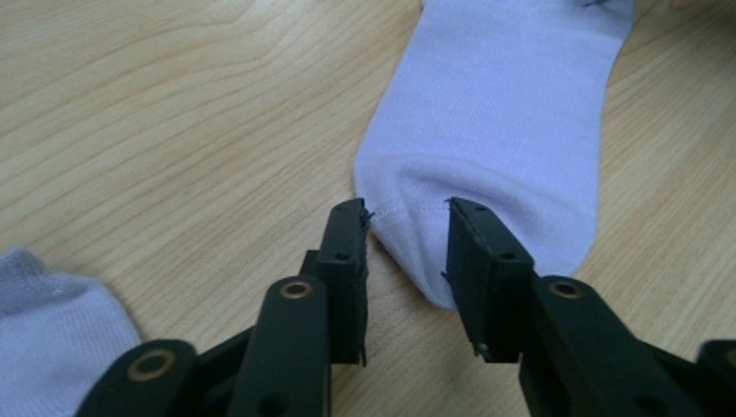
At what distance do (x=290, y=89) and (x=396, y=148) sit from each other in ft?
0.16

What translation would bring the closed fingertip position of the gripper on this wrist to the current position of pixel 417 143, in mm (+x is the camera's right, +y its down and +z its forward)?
(7, -29, 18)

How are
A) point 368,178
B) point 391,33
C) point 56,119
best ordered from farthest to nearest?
point 391,33, point 56,119, point 368,178

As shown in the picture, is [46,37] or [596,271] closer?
[596,271]

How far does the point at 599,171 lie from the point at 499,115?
0.04 meters

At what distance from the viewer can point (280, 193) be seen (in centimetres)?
12.2

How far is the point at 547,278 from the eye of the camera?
0.07 metres

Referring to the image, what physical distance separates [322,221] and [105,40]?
0.12 meters

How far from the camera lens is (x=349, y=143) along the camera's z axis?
0.13 meters

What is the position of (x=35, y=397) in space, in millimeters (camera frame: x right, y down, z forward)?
(-81, 46, 91)

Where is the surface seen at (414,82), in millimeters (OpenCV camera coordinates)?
(18, -48, 144)

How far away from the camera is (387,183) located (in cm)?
10.1

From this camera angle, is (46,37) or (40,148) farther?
(46,37)

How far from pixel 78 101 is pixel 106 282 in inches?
2.78

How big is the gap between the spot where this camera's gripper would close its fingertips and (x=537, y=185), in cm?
5.0

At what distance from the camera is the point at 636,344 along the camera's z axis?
5.5 centimetres

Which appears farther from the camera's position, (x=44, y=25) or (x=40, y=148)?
(x=44, y=25)

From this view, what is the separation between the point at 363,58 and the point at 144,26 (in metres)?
0.09

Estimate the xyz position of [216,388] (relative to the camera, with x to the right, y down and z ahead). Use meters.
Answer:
(-0.025, 0.030, 0.062)

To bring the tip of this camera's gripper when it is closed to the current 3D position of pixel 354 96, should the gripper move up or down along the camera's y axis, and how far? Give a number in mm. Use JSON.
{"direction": "up", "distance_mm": 49}

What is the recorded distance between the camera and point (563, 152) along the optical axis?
0.13m

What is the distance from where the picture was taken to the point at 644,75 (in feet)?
0.51

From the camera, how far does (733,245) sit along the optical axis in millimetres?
124

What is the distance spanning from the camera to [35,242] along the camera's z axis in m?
0.11

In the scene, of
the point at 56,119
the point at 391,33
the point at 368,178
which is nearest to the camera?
the point at 368,178

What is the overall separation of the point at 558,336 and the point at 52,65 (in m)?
0.18

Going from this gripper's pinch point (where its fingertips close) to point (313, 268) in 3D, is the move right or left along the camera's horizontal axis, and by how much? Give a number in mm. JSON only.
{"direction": "left", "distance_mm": 22}
